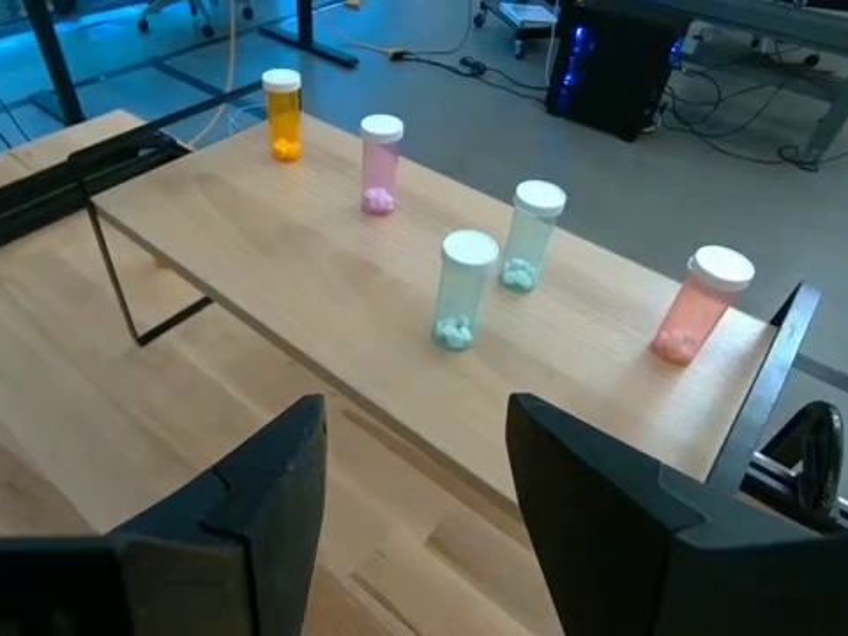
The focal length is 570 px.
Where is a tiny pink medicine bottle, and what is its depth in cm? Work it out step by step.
Location: (719, 276)
Edges: (658, 353), (734, 251)
Apparent span = √((734 - 658)² + (353 - 251)²) = 127 px
Real span ≈ 6.4 cm
Depth = focal length × real span / apparent span = 570 × 6.4 / 127 = 28.7 cm
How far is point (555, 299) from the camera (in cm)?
33.9
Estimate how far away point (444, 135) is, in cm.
259.5
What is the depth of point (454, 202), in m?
0.409
